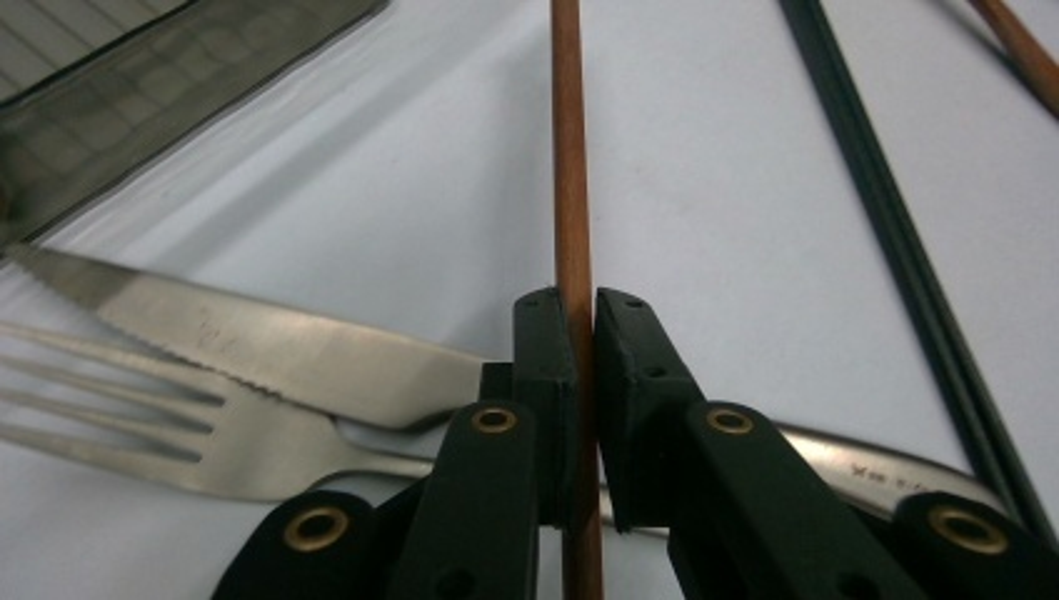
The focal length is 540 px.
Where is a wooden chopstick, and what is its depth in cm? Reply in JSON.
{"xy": [583, 563], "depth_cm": 8.4}
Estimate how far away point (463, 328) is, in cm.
13.4
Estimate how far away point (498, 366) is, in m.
0.090
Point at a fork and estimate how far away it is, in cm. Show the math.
Position in the image: (248, 446)
Endpoints: (192, 488), (220, 377)
Apparent size = sqrt((220 - 192)^2 + (488 - 377)^2) = 114 px
Real size ≈ 2.3 cm
Depth = focal length * real size / apparent size = 540 * 2.3 / 114 = 10.9 cm
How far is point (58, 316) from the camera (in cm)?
12.2
